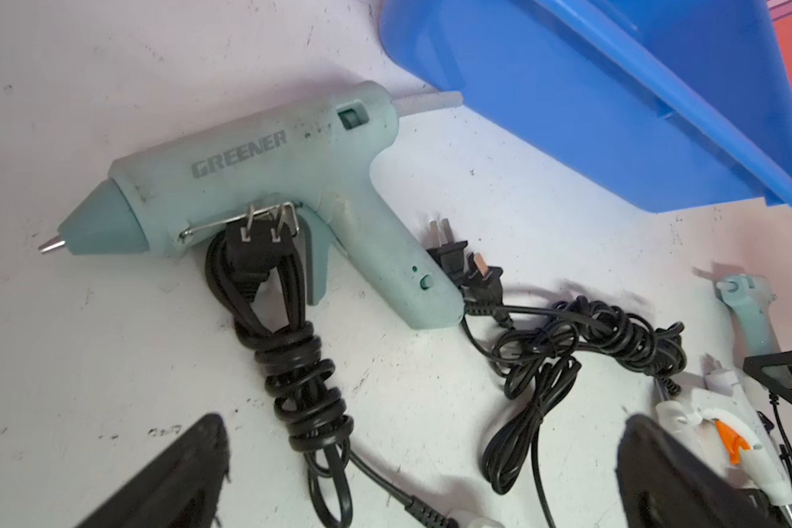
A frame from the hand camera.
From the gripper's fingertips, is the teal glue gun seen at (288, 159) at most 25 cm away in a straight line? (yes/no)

Yes

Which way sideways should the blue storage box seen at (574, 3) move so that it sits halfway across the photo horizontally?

Left

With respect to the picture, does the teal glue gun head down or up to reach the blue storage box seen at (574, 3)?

Up

